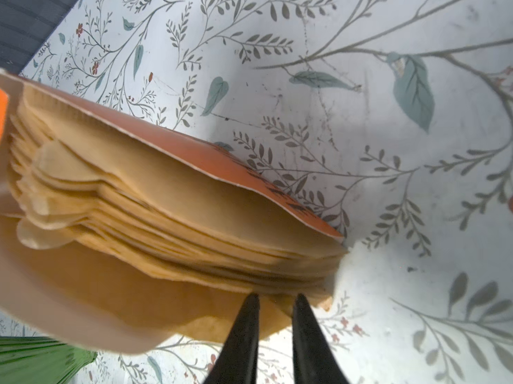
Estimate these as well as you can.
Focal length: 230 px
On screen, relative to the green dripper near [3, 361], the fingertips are higher.
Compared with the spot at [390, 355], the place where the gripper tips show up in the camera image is higher.
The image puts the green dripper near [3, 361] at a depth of 18.2 cm.
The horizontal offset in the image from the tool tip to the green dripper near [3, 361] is 21.0 cm left.
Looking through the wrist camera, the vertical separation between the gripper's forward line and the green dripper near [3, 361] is 11.7 cm down.
